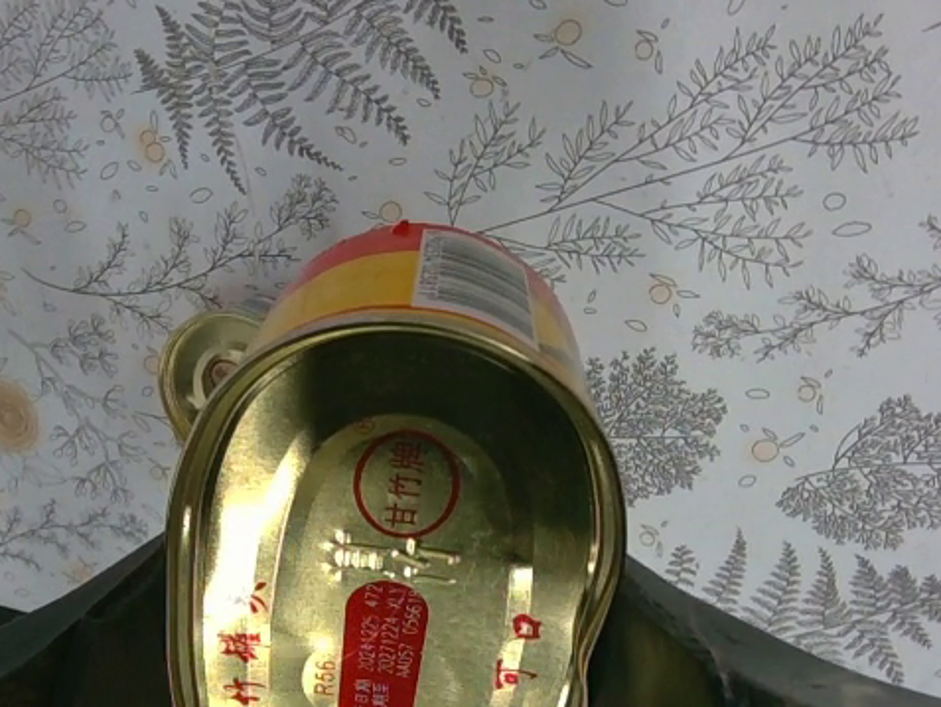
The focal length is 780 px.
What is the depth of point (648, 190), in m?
0.273
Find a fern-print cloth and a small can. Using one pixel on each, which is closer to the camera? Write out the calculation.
Fern-print cloth: at (744, 164), depth: about 26.2 cm
Small can: at (395, 538), depth: about 11.7 cm
Comparison: 11.7 < 26.2
Answer: small can
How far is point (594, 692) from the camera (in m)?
0.126
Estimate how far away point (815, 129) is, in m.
0.252
